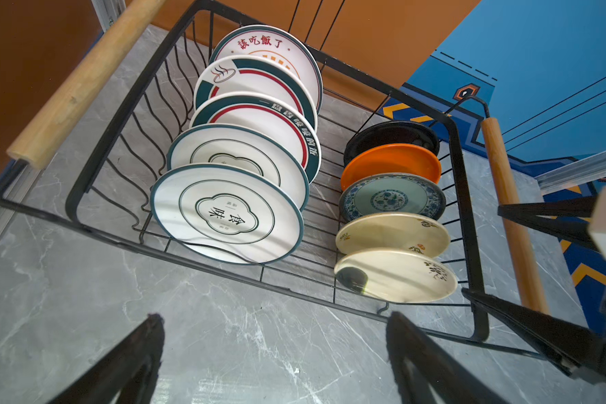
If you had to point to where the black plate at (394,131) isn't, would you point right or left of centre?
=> Left.
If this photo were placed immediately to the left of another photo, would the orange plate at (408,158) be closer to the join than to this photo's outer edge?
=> Yes.
